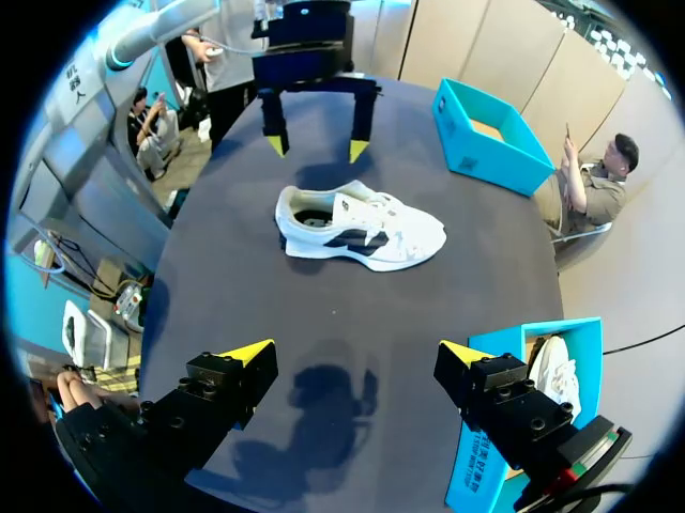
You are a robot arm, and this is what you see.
Is pixel (435, 214) nearer to the camera than pixel (411, 345), or the other way round? pixel (411, 345)
What's the depth to pixel (515, 270)? 42.3 centimeters
Tell me the distance between the camera and pixel (314, 131). 52.8 centimeters
Between pixel (195, 156) and pixel (341, 357), which is further from where the shot was taken? pixel (195, 156)
Find the depth of pixel (336, 412). 29.7 centimeters
If I drew a straight line from pixel (341, 357) to pixel (411, 345), how long would it be? 11.5 centimeters
